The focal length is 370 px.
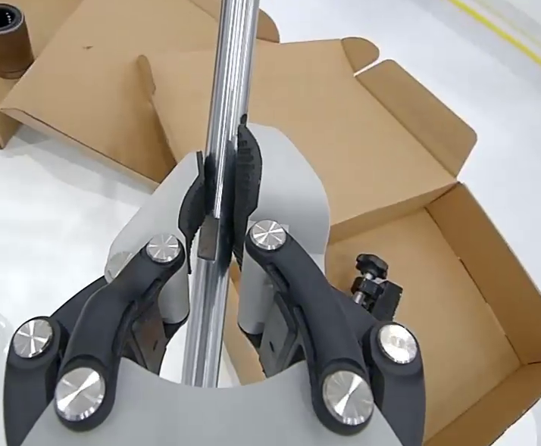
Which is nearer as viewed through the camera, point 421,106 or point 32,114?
point 32,114

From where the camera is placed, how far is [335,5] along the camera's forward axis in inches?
67.40

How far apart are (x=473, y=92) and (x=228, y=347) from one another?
74.13 inches

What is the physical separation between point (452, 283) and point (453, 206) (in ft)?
0.297

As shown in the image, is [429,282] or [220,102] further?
[429,282]

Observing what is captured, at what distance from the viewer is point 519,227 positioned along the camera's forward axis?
4.942ft

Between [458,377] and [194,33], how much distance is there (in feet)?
1.667

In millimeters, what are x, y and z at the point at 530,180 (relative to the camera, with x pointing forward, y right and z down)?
(1631, 1115, -172)

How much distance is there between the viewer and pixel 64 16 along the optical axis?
424mm

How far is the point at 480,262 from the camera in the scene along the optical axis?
46.2 centimetres

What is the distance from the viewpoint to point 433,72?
1.725 meters

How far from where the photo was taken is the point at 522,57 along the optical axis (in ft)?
6.656

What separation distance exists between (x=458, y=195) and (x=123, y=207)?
38.6 cm

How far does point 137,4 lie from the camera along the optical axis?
0.409 m

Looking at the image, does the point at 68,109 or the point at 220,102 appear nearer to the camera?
the point at 220,102

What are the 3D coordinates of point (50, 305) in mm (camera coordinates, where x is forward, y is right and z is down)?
(318, -194, 74)

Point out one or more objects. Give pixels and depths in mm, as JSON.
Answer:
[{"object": "upright bearing sleeve", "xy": [4, 43], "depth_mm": 327}, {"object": "polished steel rod", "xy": [237, 59], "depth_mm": 121}]

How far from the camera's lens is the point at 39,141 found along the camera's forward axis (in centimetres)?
36.0
